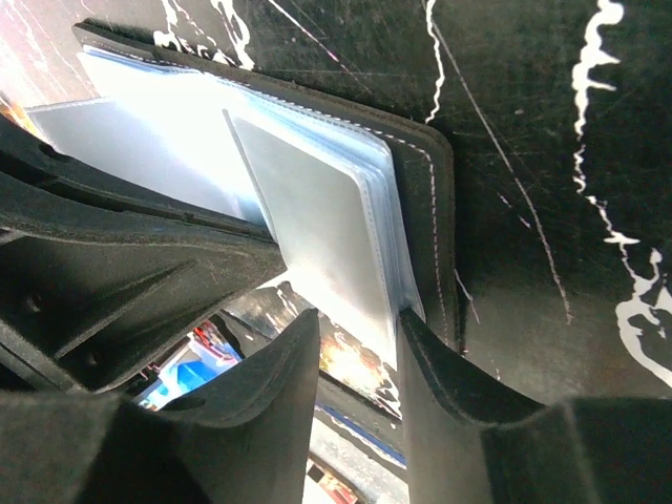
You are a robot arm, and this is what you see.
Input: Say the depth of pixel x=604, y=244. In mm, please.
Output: 82 millimetres.
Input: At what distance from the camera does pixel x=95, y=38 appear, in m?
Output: 0.166 metres.
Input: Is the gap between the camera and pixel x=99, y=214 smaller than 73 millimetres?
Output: No.
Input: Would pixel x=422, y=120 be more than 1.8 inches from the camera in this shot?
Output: Yes.
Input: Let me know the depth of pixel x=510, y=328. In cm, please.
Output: 12.1 centimetres.
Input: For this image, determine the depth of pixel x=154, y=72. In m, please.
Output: 0.144 metres.
